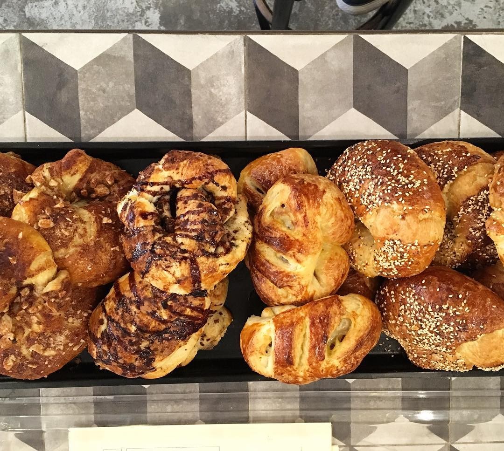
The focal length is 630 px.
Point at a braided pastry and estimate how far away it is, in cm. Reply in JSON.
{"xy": [188, 227], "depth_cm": 53.9}
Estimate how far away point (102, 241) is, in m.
0.575
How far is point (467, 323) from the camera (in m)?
0.587
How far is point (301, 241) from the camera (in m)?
0.569
